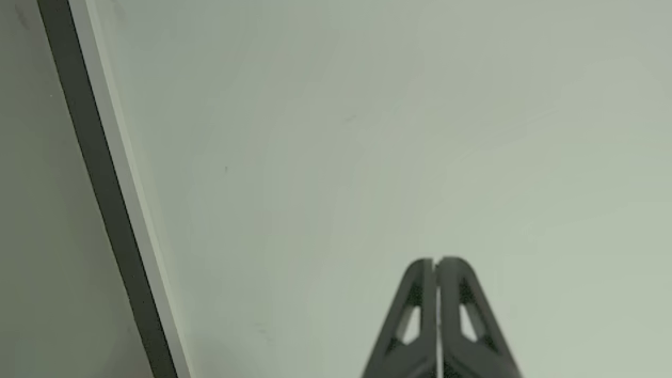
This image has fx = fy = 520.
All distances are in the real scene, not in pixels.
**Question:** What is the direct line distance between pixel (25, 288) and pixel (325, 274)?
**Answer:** 38.0 cm.

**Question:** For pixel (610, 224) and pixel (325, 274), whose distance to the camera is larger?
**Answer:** Pixel (325, 274).

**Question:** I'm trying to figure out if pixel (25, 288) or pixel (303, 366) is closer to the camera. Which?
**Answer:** Pixel (25, 288).

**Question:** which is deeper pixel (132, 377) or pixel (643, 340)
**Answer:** Pixel (132, 377).

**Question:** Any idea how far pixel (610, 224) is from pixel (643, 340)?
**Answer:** 22.2 cm.

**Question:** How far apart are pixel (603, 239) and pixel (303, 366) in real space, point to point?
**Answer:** 53.4 cm.

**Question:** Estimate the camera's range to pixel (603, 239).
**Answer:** 69.0 cm.

